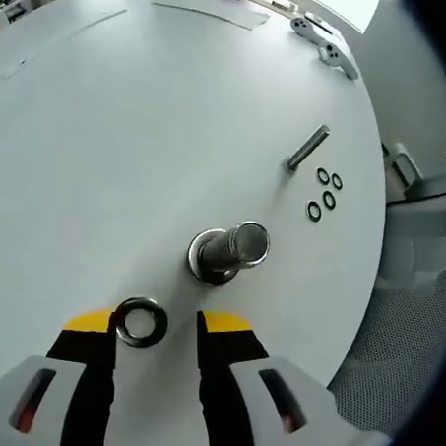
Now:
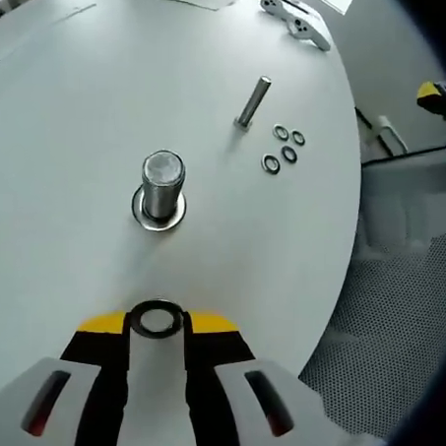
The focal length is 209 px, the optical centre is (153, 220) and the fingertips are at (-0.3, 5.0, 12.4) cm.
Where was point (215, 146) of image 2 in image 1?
[259, 186]
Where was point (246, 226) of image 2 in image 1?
[289, 275]
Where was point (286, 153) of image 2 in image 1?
[327, 198]
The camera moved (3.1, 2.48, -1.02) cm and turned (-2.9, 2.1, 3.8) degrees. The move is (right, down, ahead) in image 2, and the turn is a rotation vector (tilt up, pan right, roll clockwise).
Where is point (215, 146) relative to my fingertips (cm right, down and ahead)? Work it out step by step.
Same point in image 1: (259, 186)
Lens distortion: too large to triangulate
Estimated depth ~ 16.4 cm
Right of the camera ~ 5.2 cm
Down from the camera ~ -6.3 cm
Offset = (right, down, depth) - fingertips = (5.2, -6.3, 16.4) - (-0.3, 5.0, 12.4) = (5.5, -11.3, 4.0) cm
Is that point where the fingertips would close? no
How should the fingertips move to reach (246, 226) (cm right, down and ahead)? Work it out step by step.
Same point in image 1: (289, 275)
Lens distortion: too large to triangulate
Estimated depth ~ 14.9 cm
Right of the camera ~ 7.2 cm
Down from the camera ~ 0.5 cm
Offset = (right, down, depth) - fingertips = (7.2, 0.5, 14.9) - (-0.3, 5.0, 12.4) = (7.5, -4.5, 2.5) cm
Is that point where the fingertips would close? no
